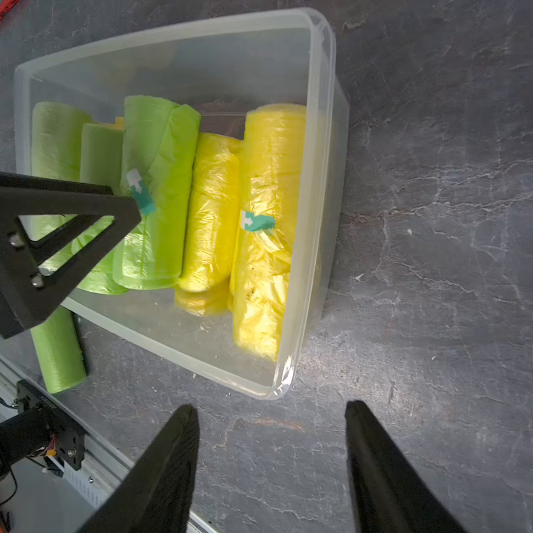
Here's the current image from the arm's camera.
Would choosing the green roll located at x=161, y=125 be an error if the request was for whichever of the green roll located at x=161, y=125 and the yellow roll located at x=273, y=141 is further left in the image?
no

In standard image pixel coordinates, would the check x(the green roll located at x=161, y=125) < x(the yellow roll located at x=273, y=141) pass?
yes

